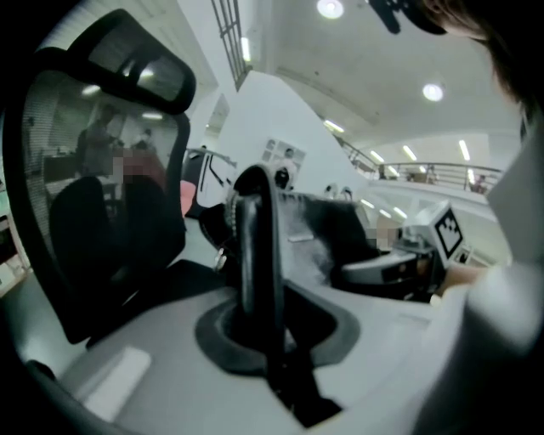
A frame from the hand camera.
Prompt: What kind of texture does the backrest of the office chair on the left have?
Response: See-through mesh

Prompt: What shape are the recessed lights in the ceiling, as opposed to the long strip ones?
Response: Round

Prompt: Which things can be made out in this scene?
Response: There is a black office chair, a pale tabletop, a black object standing on it, ceiling lights and railings.

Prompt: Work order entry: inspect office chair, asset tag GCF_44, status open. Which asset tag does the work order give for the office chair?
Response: The work order gives the asset tag as GCF_44.

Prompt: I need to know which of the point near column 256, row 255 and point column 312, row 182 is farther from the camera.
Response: Point column 312, row 182

